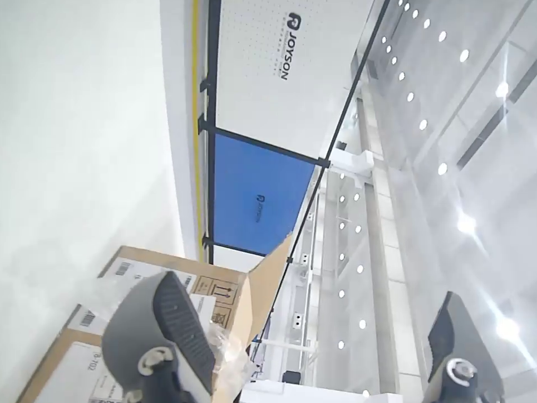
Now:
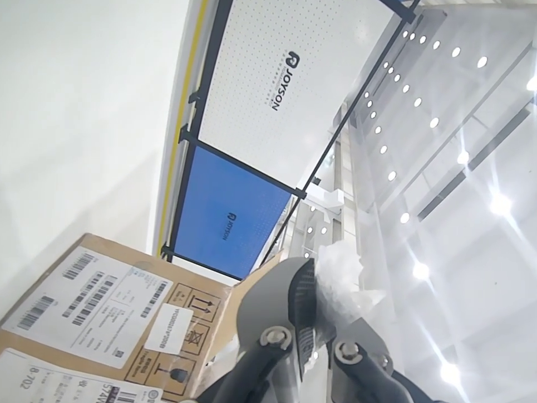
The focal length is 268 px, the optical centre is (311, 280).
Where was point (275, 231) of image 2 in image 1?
[304, 205]
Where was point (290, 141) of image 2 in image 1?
[306, 109]
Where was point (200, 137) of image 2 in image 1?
[217, 124]
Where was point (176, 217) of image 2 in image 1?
[210, 208]
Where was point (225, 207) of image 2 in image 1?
[253, 189]
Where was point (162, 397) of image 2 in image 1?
hidden
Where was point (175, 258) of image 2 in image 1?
[215, 247]
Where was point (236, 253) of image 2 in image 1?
[271, 233]
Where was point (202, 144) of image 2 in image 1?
[220, 131]
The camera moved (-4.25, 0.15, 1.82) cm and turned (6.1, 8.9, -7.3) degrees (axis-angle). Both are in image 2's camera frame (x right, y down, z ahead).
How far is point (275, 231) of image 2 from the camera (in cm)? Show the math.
Same point in image 1: (304, 205)
Lens distortion: small
Without the rotation = (304, 205) rotated by (-6.1, -8.9, 7.3) degrees = (270, 231)
Parallax in x = 270 − 275 = -5 px, too small to triangulate
Depth ≈ 286.2 cm
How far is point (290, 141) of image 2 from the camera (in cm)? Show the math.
Same point in image 1: (306, 109)
Lens distortion: small
Without the rotation = (306, 109) rotated by (-6.1, -8.9, 7.3) degrees = (285, 144)
Parallax in x = 285 − 290 = -5 px, too small to triangulate
Depth ≈ 219.3 cm
